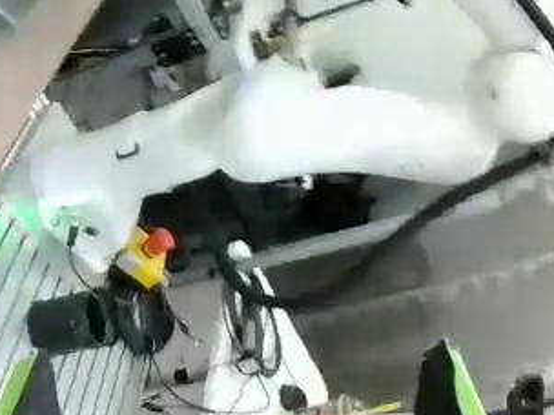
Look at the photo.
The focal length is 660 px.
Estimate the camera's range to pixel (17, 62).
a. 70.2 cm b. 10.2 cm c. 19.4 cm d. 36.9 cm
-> a
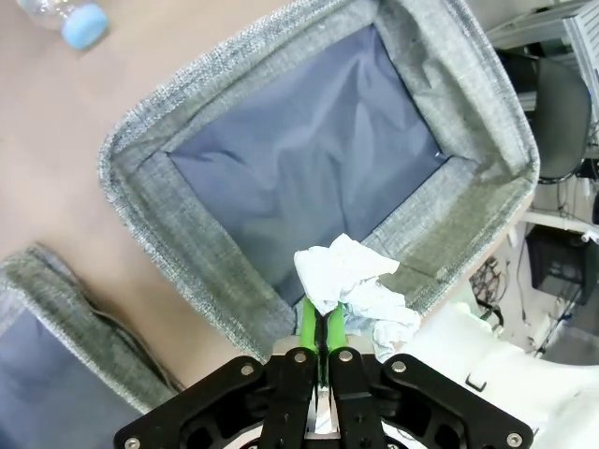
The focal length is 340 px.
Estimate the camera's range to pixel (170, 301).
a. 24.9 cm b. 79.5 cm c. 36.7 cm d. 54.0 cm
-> a
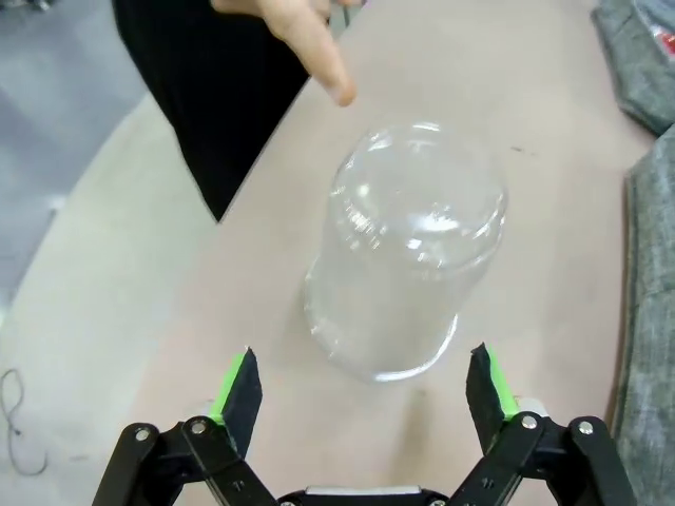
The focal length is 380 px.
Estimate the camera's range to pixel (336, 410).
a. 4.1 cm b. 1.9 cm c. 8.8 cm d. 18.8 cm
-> d
